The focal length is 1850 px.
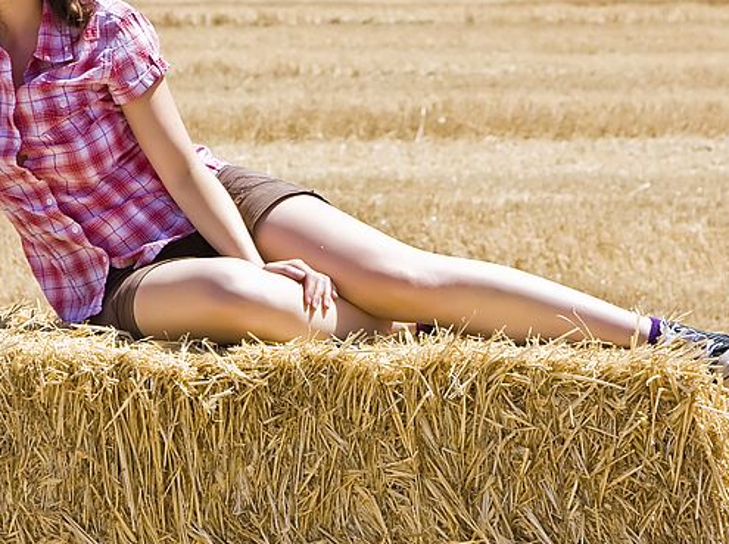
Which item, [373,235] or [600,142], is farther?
[600,142]

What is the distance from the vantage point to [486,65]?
59.6 feet

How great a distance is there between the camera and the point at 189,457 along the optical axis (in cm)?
394

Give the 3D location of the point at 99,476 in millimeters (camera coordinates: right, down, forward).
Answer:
(-571, 441, 3978)

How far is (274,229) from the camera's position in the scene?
436 centimetres

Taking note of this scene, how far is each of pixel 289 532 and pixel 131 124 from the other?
102 cm

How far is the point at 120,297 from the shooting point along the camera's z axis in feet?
13.7

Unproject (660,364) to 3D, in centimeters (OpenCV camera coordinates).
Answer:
(63, 20, 391)

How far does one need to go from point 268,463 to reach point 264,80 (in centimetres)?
1283

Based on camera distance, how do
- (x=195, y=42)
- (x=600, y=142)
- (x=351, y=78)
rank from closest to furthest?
(x=600, y=142), (x=351, y=78), (x=195, y=42)

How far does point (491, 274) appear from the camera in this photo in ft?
13.7

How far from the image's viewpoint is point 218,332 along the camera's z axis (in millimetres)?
4048

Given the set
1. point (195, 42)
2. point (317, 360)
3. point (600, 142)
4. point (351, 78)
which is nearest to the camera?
point (317, 360)

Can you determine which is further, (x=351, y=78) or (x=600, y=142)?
(x=351, y=78)

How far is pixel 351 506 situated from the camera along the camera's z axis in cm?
401

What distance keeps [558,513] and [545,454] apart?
14cm

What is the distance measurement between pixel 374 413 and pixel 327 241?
20.4 inches

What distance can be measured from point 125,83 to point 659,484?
1504 millimetres

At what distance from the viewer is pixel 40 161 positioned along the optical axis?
427 centimetres

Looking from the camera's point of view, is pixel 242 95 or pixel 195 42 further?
pixel 195 42

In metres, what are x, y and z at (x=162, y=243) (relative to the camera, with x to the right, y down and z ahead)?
(-0.47, -0.07, 4.31)

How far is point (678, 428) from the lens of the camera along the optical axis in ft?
12.9

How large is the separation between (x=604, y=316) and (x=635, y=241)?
485cm
